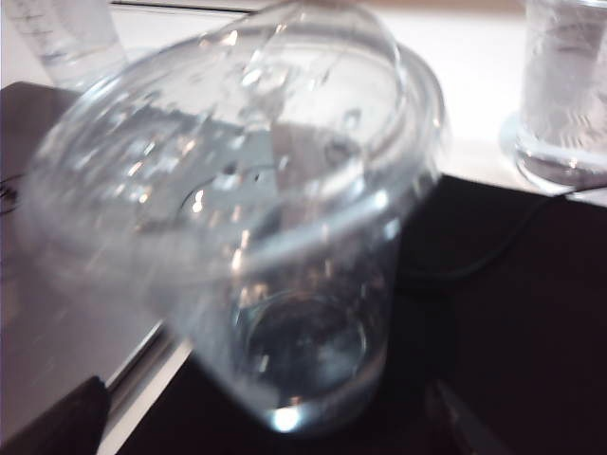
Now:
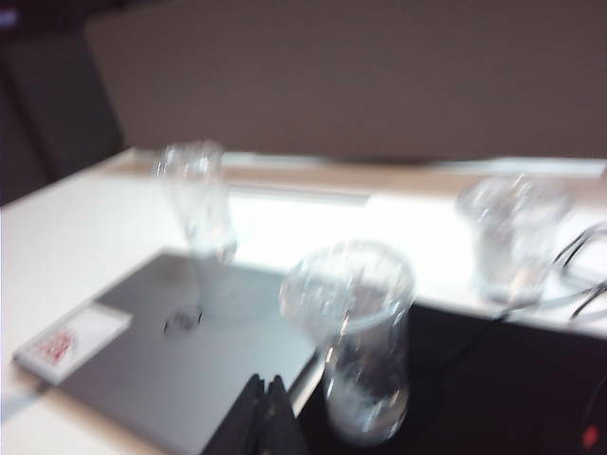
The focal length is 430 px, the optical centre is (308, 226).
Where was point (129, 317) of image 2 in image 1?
out of view
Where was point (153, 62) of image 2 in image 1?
out of view
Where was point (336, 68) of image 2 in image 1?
out of view
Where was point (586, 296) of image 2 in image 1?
out of view
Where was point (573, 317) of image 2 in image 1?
out of view
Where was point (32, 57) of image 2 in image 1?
out of view
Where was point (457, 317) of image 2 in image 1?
[477, 203]
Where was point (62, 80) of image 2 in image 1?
out of view
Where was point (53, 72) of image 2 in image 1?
out of view
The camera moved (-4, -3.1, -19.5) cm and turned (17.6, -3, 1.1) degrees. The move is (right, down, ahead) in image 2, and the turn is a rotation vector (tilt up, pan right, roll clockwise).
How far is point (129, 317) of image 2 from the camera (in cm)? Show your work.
In image 1: out of view, so can't triangulate
Depth ≈ 49.6 cm
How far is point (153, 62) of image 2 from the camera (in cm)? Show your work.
In image 1: out of view, so can't triangulate
Depth ≈ 95.9 cm
